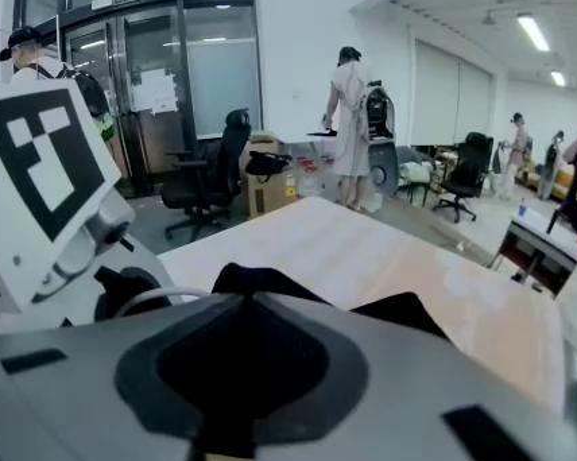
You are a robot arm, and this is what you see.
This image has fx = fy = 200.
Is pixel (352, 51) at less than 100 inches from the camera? Yes
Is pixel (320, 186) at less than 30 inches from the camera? No
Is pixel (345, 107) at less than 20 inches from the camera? No
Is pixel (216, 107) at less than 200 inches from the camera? Yes
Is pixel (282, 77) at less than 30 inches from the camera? No
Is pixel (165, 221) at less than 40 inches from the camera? No
